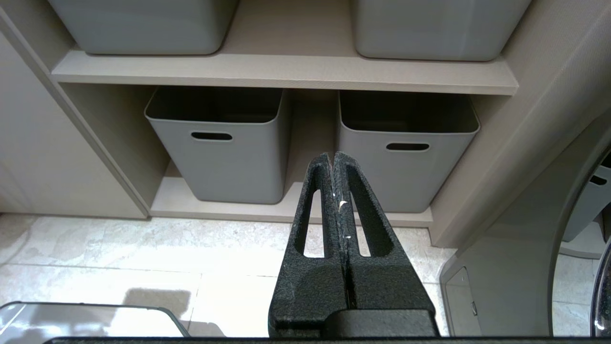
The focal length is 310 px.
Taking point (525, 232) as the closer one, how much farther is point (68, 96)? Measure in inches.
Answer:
2.9 in
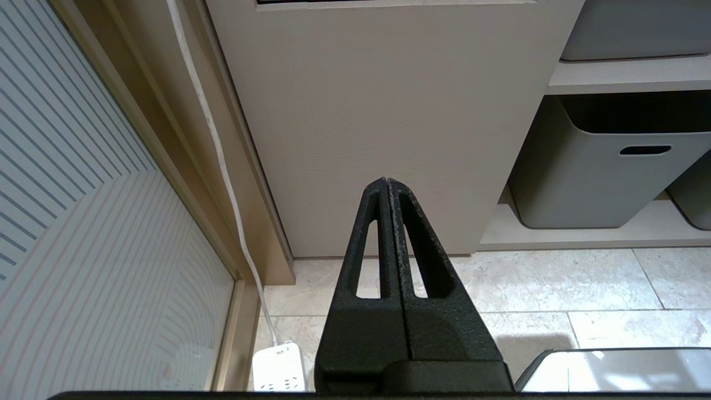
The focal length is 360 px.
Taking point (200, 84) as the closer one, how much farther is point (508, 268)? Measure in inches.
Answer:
17.3 in
